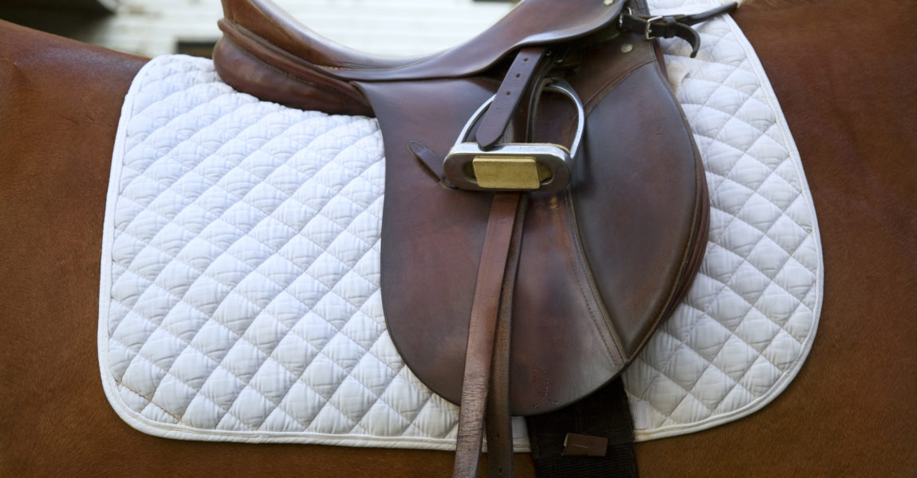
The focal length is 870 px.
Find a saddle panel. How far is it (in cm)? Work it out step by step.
Position in the image: (566, 234)
Endpoints: (395, 344), (684, 122)
Apparent size = sqrt((684 - 395)^2 + (344 - 122)^2) = 364 px
Actual size ≈ 33.0 cm
Distance from the camera = focal length * actual size / apparent size = 870 * 33.0 / 364 = 78.9 cm
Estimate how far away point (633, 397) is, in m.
0.800
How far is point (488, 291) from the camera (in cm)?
76.7
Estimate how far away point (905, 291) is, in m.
0.806
